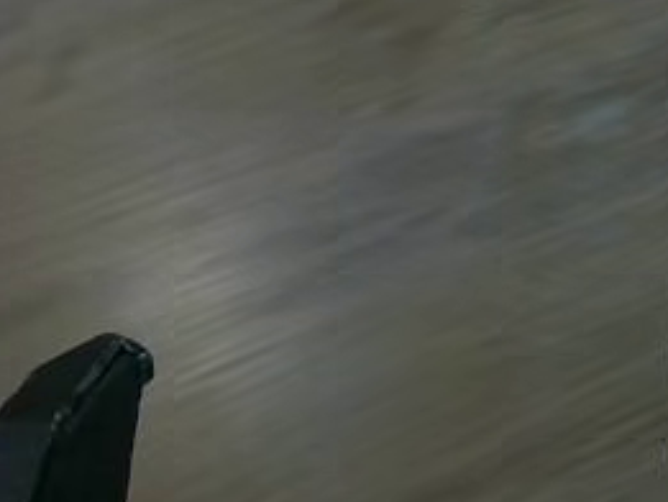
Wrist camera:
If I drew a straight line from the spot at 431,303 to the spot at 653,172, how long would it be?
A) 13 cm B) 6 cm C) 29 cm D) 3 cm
B) 6 cm
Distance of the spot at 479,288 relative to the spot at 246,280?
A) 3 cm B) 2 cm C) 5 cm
C) 5 cm
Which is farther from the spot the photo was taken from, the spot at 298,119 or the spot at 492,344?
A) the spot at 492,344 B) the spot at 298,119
B) the spot at 298,119
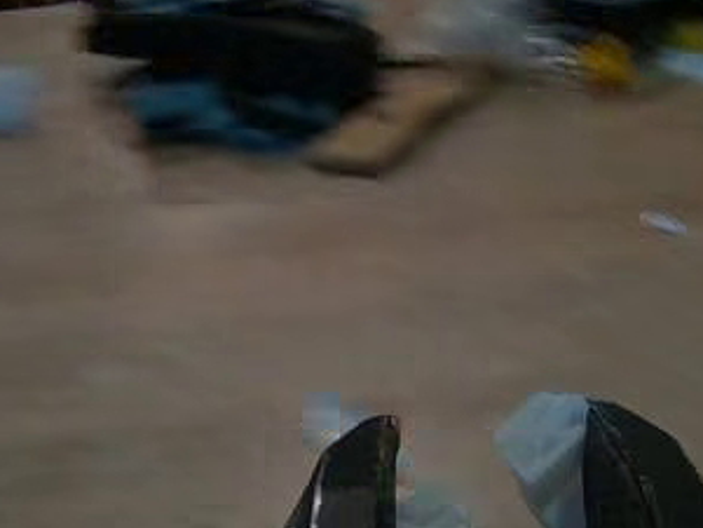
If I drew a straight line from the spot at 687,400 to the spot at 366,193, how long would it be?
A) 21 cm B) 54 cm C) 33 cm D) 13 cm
A) 21 cm
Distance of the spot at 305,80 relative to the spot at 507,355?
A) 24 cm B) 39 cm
A) 24 cm
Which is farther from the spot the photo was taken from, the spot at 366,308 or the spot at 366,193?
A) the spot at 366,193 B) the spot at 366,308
A) the spot at 366,193
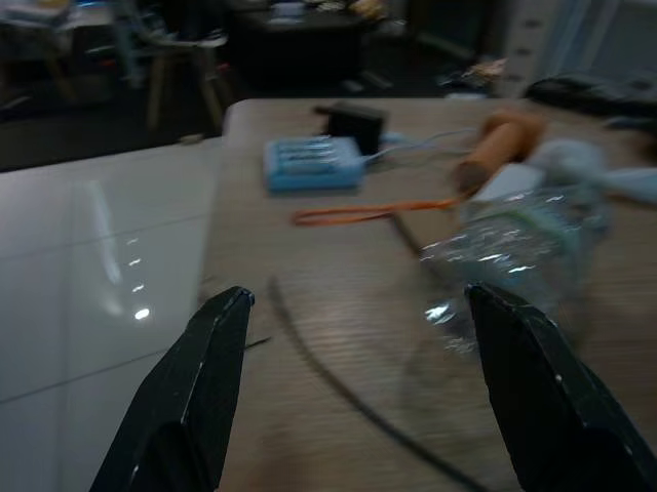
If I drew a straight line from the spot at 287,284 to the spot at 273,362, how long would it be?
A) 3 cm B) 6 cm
B) 6 cm
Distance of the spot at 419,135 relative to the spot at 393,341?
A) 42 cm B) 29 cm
B) 29 cm
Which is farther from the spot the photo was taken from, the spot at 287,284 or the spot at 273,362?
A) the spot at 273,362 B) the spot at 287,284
B) the spot at 287,284
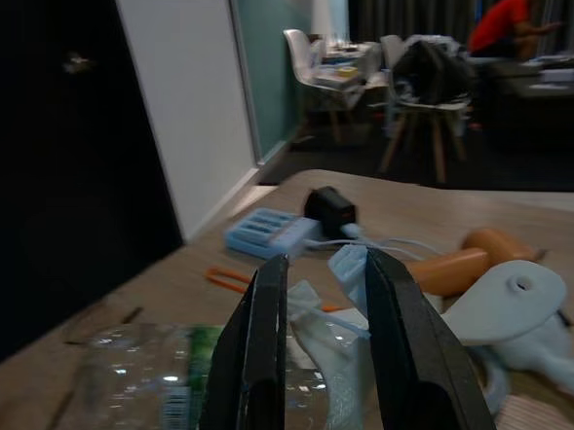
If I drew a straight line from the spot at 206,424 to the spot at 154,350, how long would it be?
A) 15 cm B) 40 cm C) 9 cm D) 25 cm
A) 15 cm
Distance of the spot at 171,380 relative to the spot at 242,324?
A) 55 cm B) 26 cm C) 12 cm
C) 12 cm
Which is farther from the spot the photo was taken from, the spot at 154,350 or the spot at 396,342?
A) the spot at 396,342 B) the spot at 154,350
B) the spot at 154,350
